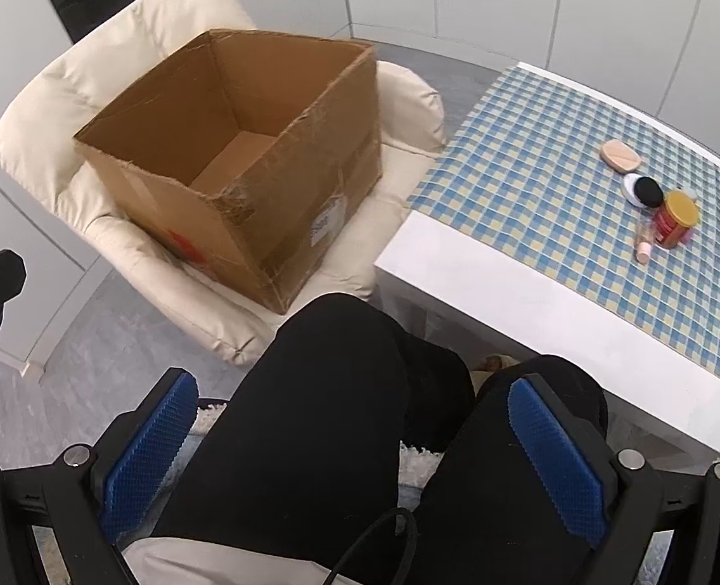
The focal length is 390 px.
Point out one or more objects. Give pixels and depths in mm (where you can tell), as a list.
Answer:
- small pink tube [644,245]: 408 mm
- black-lidded compact [646,189]: 440 mm
- peach sponge [620,156]: 484 mm
- open cardboard box [248,163]
- checked table [540,220]: 465 mm
- gold lid [682,215]: 376 mm

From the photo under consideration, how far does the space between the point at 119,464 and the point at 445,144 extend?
2.060 ft

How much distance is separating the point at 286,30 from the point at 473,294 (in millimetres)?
1329

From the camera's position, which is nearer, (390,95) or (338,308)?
(338,308)

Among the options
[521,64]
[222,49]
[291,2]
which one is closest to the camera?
[222,49]

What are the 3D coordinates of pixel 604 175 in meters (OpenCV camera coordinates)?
(0.368, -0.170, 0.490)

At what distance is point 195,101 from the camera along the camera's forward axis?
1.760 feet

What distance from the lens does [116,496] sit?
6.2cm

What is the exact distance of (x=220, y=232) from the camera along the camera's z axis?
1.124 ft

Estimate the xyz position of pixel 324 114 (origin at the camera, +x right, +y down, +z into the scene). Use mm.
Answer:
(-35, -176, 362)

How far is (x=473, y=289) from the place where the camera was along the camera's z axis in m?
0.435

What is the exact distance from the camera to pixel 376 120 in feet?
1.538

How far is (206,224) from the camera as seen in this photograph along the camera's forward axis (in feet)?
1.129

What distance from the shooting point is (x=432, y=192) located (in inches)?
19.62

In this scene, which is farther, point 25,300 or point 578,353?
point 25,300

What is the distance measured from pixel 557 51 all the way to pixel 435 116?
1021mm

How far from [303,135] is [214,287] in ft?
0.858

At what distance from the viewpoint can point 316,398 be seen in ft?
0.994
